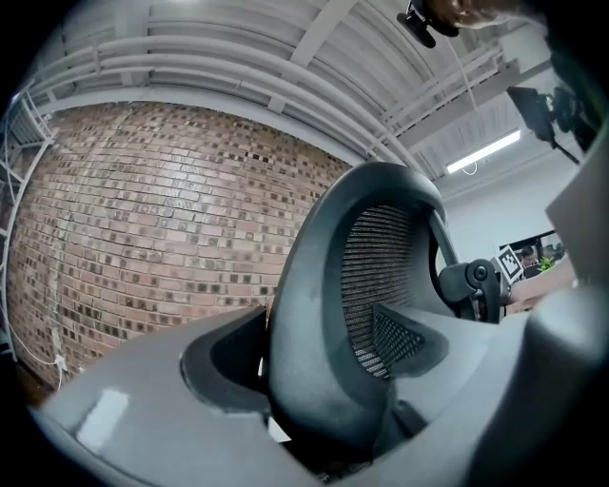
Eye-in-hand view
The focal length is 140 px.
i need the depth for the spot at [318, 301] The scene depth at the spot at [318, 301] is 6.4 cm.
Looking at this photo, would you say the spot at [410, 185] is nearer to the camera than the spot at [311, 234]? Return a boolean. false
What distance is there between the spot at [311, 234] and the spot at [337, 338]? distance from the spot at [311, 234] to the spot at [337, 338] is roughly 5.3 cm
How far away does the spot at [332, 235] sit from the point where this was shot? The spot at [332, 235] has a depth from the camera of 7.3 cm.
Using depth, how far is the spot at [322, 227] from the spot at [325, 250]? distance from the spot at [322, 227] to the spot at [325, 250] is roughly 1.2 cm
Range to the spot at [322, 227]? The camera's distance to the spot at [322, 227] comes out to 7.3 cm.
Give the depth of the spot at [337, 338] relative to the camera. The camera is separated from the spot at [337, 338] by 6.1 cm.
the depth at the spot at [325, 250]? The camera sees the spot at [325, 250] at a depth of 7.0 cm.
